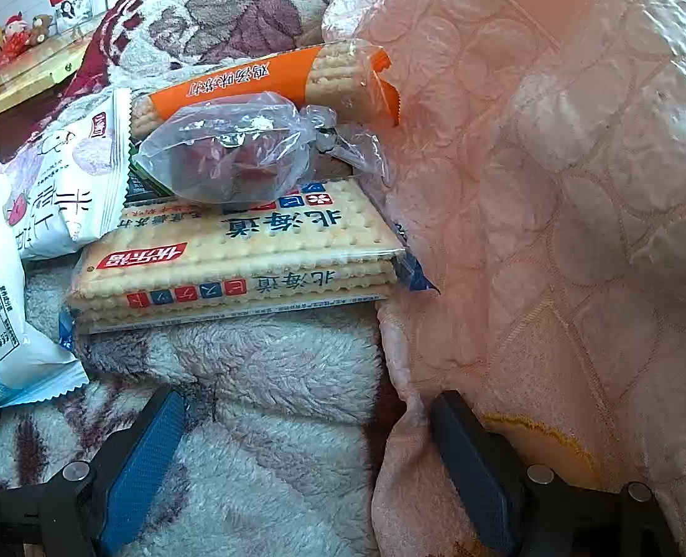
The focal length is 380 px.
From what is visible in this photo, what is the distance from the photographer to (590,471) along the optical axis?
74mm

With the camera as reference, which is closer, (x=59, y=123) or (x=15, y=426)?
(x=15, y=426)

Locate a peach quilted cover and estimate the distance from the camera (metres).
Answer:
(591, 194), 0.076 metres

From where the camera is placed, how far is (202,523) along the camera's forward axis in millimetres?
84

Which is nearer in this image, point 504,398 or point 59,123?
point 504,398

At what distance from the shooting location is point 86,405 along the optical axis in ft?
0.329

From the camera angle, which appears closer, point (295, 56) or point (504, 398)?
point (504, 398)

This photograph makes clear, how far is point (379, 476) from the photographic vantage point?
9.8 cm

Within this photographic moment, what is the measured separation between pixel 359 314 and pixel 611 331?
0.257 feet

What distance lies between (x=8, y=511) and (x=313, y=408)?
88mm

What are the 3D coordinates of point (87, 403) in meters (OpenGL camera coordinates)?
(-0.083, -0.040, -0.101)

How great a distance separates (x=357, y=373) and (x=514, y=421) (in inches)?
1.89

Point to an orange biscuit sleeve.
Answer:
[268, 82]

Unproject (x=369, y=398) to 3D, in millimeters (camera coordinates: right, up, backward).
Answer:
(8, -35, -109)

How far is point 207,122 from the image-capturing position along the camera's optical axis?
10.2 cm

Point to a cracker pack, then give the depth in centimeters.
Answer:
(237, 263), 10.7 centimeters

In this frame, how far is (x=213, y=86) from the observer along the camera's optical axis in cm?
13.0

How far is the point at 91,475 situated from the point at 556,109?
146 millimetres

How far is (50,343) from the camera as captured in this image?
0.093 meters

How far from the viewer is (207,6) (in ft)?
1.048
